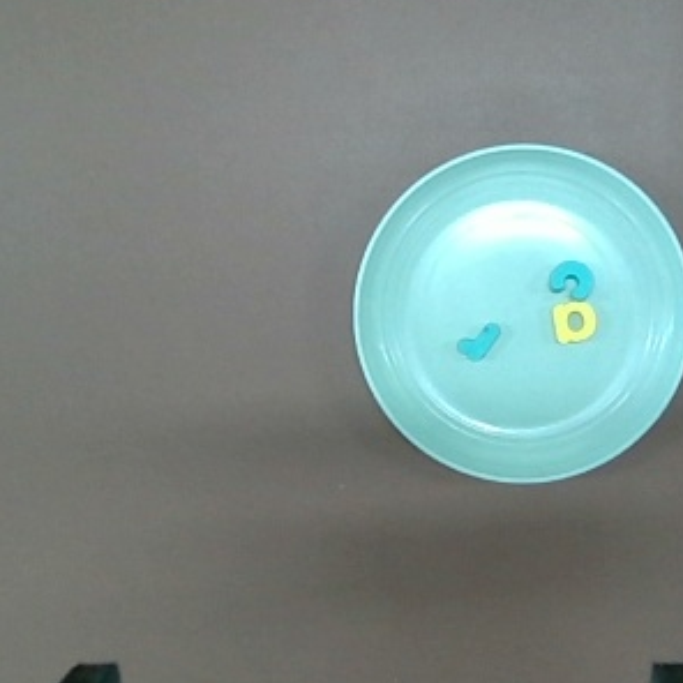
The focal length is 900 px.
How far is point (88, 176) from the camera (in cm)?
54.7
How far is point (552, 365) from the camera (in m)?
0.54
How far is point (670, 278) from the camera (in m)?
0.52
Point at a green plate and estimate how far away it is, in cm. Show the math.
Position in the image: (522, 312)
Edges: (523, 146), (523, 481)
Span in the image = 481 − 146 = 335 px
Real span ≈ 19.6 cm
Distance = focal length × real span / span in the image = 900 × 19.6 / 335 = 52.7 cm
